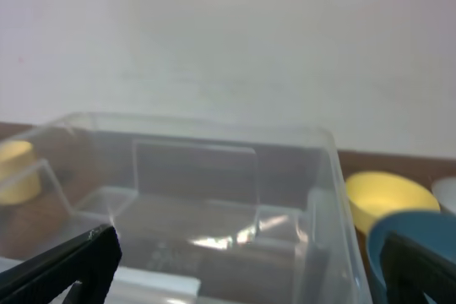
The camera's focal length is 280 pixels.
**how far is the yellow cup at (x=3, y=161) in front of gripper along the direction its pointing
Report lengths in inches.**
8.5 inches.

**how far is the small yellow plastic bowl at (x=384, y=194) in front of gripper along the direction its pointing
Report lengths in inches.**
11.8 inches.

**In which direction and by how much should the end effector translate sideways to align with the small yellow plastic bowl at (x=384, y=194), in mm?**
220 millimeters to the right.

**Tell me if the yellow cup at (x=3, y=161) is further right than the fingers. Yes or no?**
No.

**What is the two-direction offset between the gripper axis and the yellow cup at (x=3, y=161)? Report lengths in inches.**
11.5 inches to the left; 3.0 inches down.

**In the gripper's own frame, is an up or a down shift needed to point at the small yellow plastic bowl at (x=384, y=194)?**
Down.

